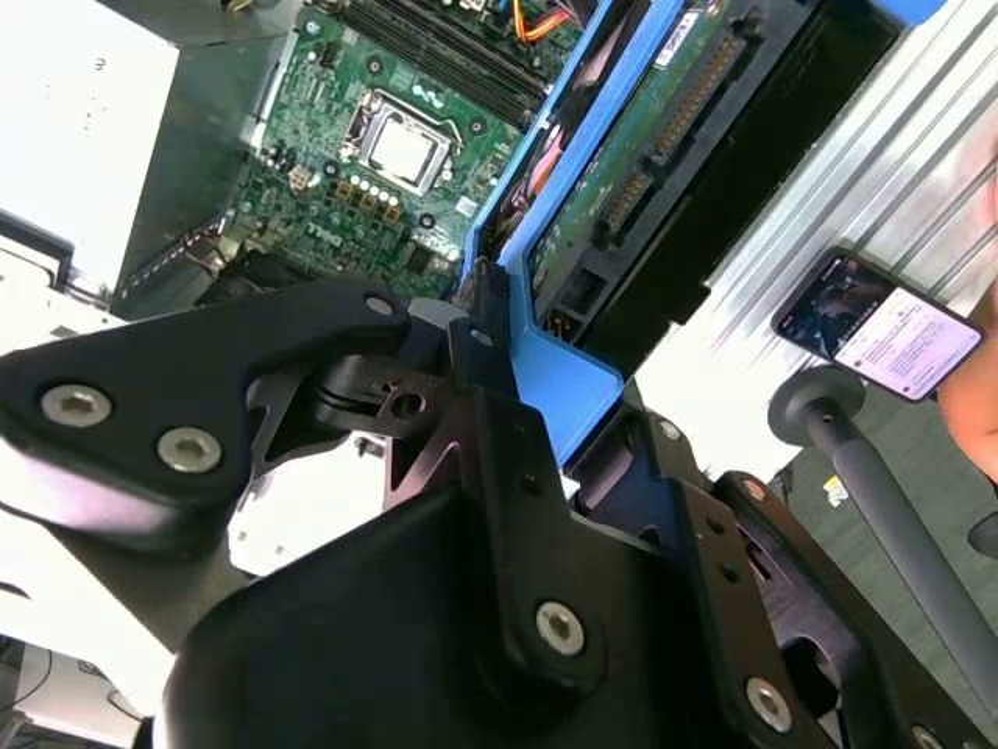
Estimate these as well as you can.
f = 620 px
- the phone est. width (cm): 7.7
- the phone depth (cm): 48.0
